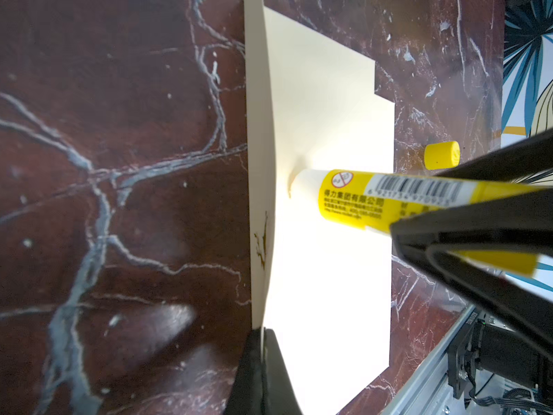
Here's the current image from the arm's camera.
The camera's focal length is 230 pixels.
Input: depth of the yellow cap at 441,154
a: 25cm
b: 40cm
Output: a: 25cm
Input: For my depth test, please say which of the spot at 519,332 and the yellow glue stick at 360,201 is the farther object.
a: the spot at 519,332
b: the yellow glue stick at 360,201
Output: b: the yellow glue stick at 360,201
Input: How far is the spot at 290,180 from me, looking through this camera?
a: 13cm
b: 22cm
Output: a: 13cm
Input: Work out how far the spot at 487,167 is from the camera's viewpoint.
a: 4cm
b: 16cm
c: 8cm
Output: c: 8cm
